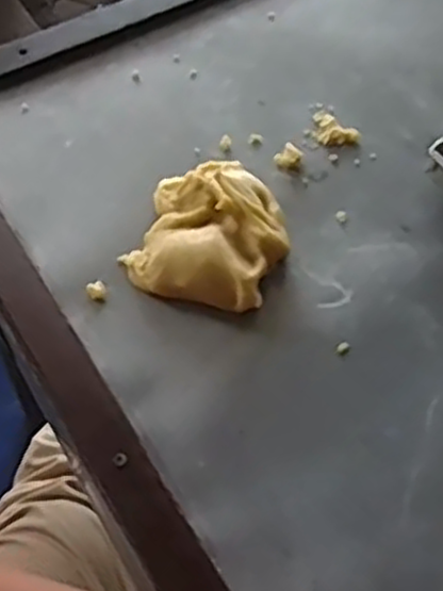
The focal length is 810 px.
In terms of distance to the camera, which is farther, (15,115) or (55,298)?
(15,115)

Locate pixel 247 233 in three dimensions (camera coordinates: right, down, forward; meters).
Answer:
(0.019, -0.047, 0.615)

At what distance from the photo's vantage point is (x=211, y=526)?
0.522 metres

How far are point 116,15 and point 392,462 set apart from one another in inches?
19.25

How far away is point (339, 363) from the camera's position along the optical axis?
594 millimetres

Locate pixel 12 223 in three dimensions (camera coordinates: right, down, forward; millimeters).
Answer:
(-167, -57, 633)

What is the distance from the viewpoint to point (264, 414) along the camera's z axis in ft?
1.860

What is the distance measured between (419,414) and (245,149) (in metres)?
0.271

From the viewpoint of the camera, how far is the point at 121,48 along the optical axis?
752 millimetres

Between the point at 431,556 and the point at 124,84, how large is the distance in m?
0.468

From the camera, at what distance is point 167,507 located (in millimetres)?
520

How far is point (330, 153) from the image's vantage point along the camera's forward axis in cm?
69.8

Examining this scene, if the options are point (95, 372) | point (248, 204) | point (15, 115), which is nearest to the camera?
point (95, 372)

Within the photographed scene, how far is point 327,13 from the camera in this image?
30.56 inches

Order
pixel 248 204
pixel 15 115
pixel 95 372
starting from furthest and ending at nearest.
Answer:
pixel 15 115
pixel 248 204
pixel 95 372

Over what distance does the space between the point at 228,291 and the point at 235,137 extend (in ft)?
0.562

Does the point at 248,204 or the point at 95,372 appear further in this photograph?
the point at 248,204

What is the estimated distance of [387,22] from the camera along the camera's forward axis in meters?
0.772

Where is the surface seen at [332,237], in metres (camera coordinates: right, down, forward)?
(0.088, -0.046, 0.652)

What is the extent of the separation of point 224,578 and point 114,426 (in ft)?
0.393

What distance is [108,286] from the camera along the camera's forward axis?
2.016 ft
